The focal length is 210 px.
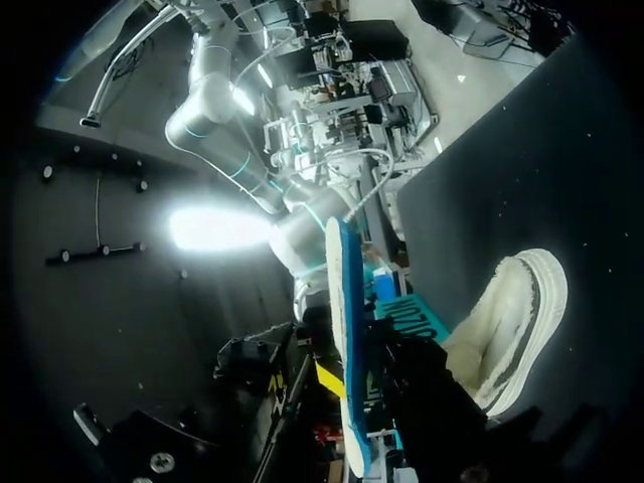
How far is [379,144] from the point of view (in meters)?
2.674

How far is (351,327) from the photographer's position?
9.3 cm

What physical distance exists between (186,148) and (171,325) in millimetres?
1847

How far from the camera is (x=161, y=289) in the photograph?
1.471m

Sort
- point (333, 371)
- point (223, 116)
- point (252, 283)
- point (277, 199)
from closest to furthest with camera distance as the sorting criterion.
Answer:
1. point (333, 371)
2. point (223, 116)
3. point (277, 199)
4. point (252, 283)

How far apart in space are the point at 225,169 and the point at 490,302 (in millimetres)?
634

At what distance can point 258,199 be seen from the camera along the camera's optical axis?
0.659 m

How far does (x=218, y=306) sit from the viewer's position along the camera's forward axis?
2.243 m

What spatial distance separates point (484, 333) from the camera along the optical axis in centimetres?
17.1

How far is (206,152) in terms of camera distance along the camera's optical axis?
0.439 metres

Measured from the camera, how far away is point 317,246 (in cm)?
36.4

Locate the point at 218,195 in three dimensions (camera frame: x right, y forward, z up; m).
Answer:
(-1.439, 2.450, 0.683)

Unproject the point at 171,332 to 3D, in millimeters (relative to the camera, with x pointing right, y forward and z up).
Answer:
(-1475, 1466, -791)

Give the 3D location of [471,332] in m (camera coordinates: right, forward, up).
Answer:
(0.147, 0.171, -0.087)

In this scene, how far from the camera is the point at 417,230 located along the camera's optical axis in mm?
543

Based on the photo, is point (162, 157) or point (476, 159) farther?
point (162, 157)

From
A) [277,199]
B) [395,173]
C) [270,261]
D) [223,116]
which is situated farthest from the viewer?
[270,261]

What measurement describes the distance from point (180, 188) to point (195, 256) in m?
0.764

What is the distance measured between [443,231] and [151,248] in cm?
210.7

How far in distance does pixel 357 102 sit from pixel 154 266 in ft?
8.007

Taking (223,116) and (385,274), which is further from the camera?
(385,274)

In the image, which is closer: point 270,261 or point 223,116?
point 223,116

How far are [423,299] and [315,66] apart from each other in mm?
2088
